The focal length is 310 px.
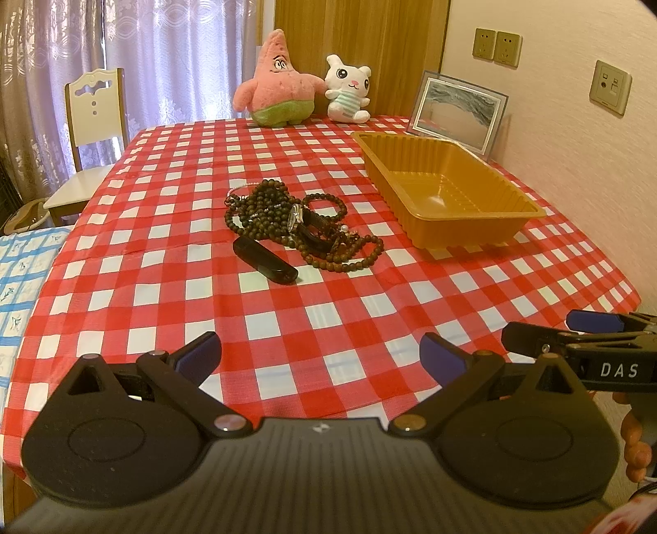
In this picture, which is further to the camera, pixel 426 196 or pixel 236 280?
pixel 426 196

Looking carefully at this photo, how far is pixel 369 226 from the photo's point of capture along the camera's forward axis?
37.8cm

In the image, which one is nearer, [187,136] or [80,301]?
[80,301]

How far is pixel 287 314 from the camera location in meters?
0.265

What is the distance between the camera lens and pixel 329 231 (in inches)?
13.59

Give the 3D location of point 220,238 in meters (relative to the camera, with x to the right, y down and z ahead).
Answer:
(-0.115, -0.023, 0.341)

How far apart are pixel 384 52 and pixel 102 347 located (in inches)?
35.17

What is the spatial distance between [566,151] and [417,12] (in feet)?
1.852

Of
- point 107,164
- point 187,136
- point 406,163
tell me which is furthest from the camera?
point 107,164

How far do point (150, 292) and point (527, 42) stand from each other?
0.830 meters

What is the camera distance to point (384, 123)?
0.757 m

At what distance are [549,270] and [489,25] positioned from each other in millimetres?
647

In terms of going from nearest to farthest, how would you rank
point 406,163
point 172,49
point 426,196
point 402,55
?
point 426,196, point 406,163, point 402,55, point 172,49

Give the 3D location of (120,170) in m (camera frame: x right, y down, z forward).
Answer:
(-0.374, -0.167, 0.469)

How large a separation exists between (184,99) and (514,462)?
5.699ft

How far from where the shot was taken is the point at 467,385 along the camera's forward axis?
7.1cm

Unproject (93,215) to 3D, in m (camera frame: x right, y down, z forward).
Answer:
(-0.329, -0.063, 0.353)

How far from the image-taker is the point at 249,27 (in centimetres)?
117.5

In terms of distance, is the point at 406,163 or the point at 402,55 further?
the point at 402,55

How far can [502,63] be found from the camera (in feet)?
1.736

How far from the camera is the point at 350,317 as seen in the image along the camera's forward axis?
268mm

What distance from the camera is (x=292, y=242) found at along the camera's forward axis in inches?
13.23

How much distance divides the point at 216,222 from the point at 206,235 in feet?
0.098
